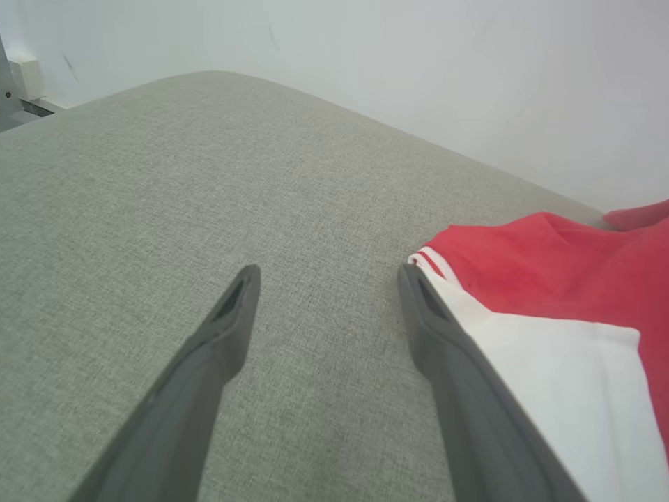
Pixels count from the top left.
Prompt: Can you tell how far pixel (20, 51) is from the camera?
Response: 702 mm

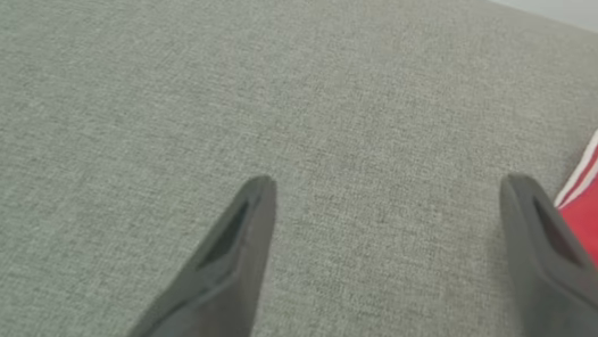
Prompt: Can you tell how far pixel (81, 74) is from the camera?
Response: 249 mm

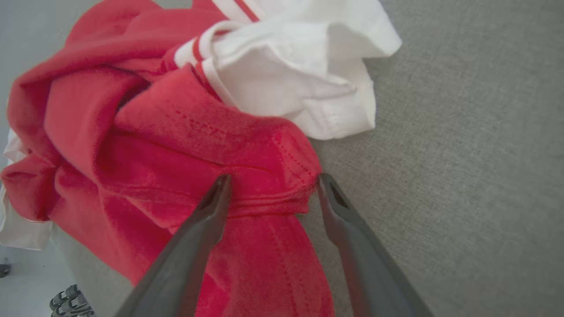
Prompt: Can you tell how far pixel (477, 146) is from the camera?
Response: 100 mm

